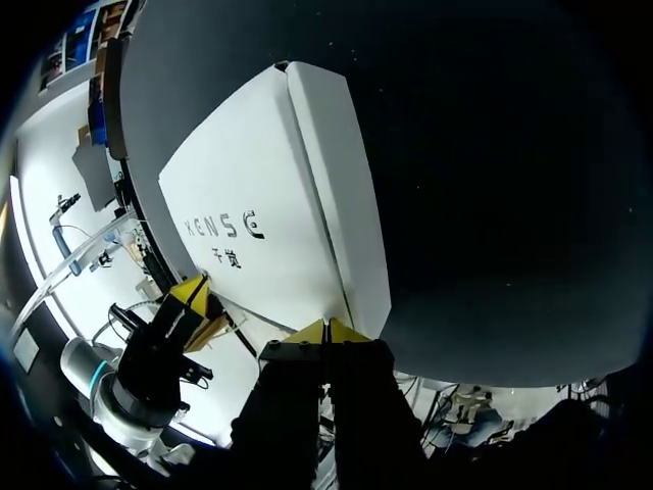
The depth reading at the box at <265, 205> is 8 centimeters.
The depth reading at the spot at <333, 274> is 8 centimeters.
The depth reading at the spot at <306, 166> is 7 centimeters.
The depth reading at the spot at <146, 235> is 93 centimeters.
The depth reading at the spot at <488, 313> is 9 centimeters.
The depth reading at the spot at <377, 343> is 8 centimeters.
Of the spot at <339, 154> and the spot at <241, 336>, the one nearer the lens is the spot at <339, 154>.
